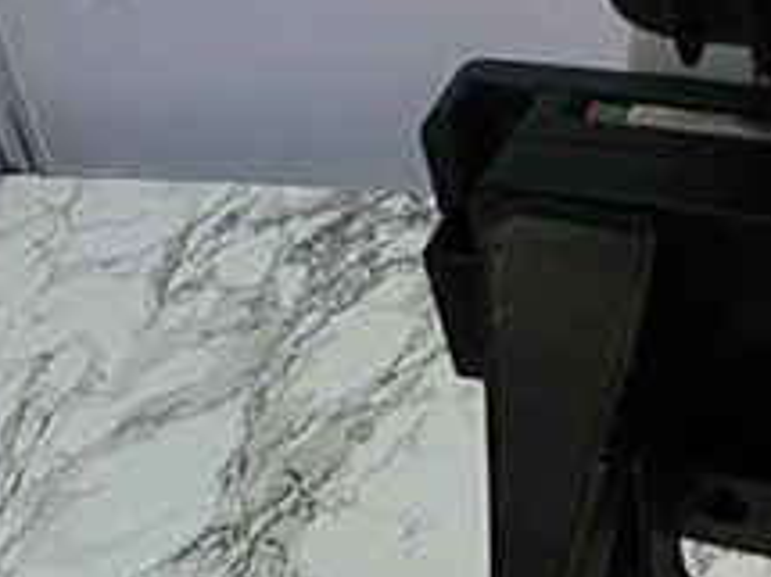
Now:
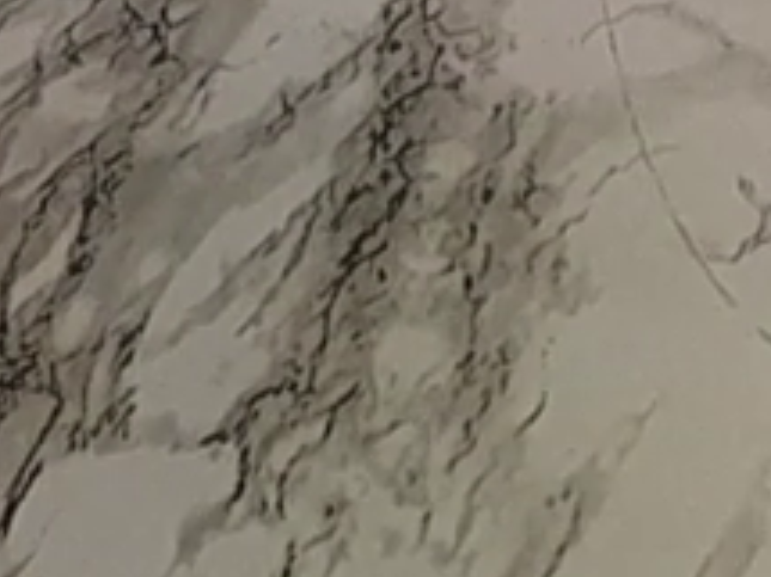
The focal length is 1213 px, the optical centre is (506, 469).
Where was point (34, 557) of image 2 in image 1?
out of view
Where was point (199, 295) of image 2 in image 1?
out of view
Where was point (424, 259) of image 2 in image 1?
out of view
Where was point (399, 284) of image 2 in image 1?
out of view
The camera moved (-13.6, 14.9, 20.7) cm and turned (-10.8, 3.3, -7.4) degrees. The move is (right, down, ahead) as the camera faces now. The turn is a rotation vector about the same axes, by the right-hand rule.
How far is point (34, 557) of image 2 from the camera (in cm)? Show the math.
Same point in image 1: out of view, so can't triangulate
Depth by eye ~ 15.6 cm
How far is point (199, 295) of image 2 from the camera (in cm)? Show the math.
Same point in image 1: out of view, so can't triangulate
Depth by eye ~ 18.1 cm
